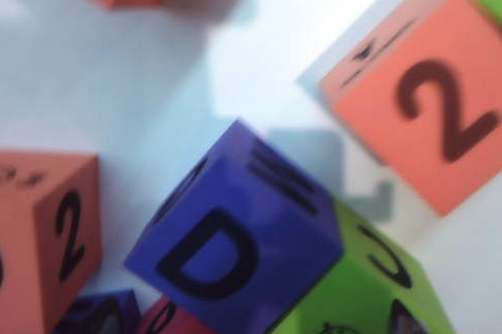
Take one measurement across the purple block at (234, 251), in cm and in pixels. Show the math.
Physical span ~ 6.4 cm
Endpoints: (188, 310), (299, 169)
Span in pixels = sqrt((299 - 188)**2 + (310 - 169)**2) = 179 px
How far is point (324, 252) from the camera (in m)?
0.148
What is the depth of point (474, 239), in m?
0.203
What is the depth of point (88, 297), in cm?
20.4
